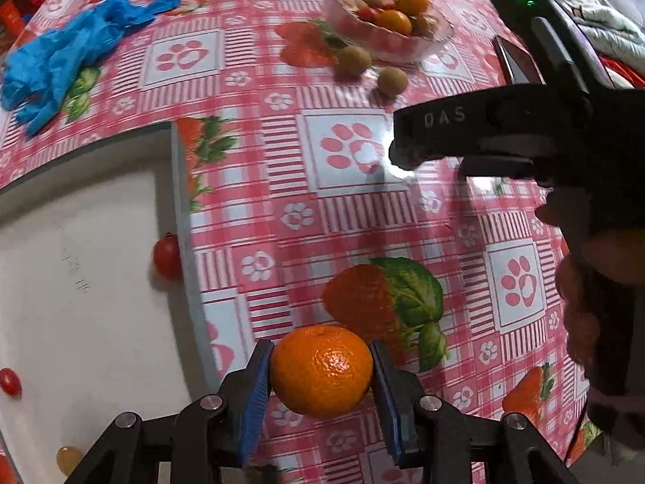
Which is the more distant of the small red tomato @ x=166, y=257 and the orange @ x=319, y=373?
the small red tomato
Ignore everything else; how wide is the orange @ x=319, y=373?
~3.8 cm
